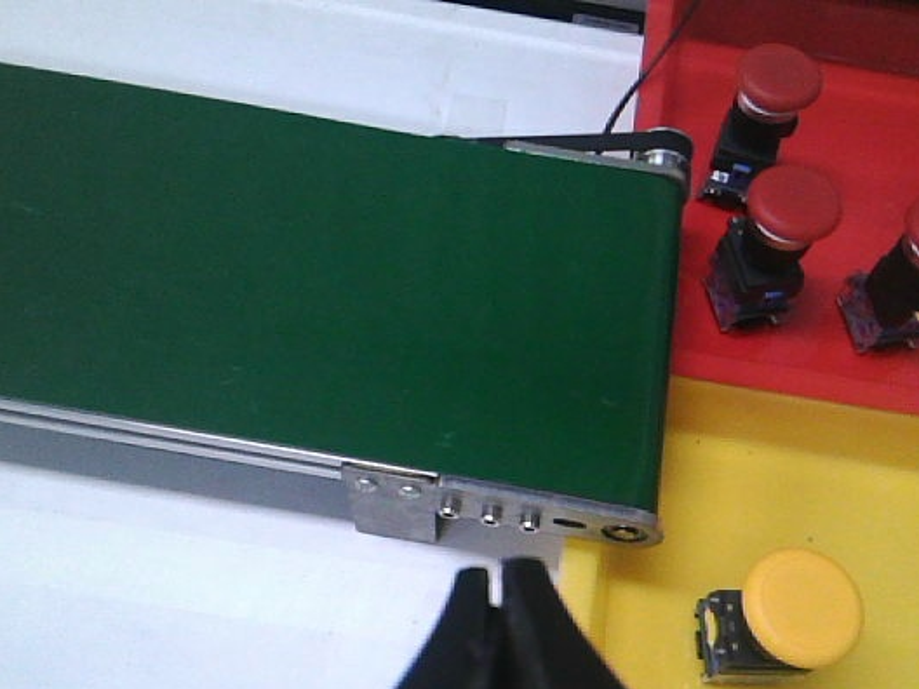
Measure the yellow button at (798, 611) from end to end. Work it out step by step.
True size ≈ 3.7 cm
Edges: (763, 646), (841, 569)
Size in pixels = √((841 − 763)² + (646 − 569)²) = 110 px
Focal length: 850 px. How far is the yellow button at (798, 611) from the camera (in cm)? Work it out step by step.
Distance from the camera = focal length × true size ÷ size in pixels = 850 × 3.7 ÷ 110 = 28.6 cm
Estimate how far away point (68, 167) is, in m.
0.34
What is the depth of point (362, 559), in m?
0.35
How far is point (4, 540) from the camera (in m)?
0.35
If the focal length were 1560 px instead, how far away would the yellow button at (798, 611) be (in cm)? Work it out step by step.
Distance from the camera = focal length × true size ÷ size in pixels = 1560 × 3.7 ÷ 110 = 52.5 cm
